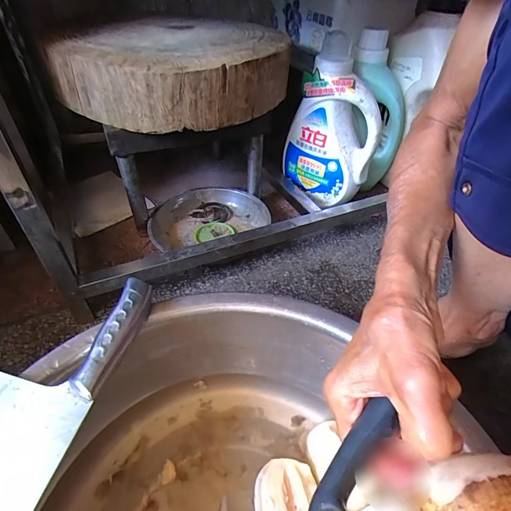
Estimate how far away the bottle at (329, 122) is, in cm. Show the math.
Edges: (351, 41), (306, 195)
Real size ≈ 30.0 cm
Size in pixels = √((351 - 306)² + (195 - 41)²) = 160 px
Focal length ≈ 330 px
Distance from the camera = focal length · real size / size in pixels = 330 · 30.0 / 160 = 61.9 cm
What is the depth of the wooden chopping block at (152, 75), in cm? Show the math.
Edges: (49, 73), (289, 73)
Real size ≈ 37.3 cm
Size in pixels = 289 - 49 = 240 px
Distance from the camera = focal length · real size / size in pixels = 330 · 37.3 / 240 = 51.3 cm
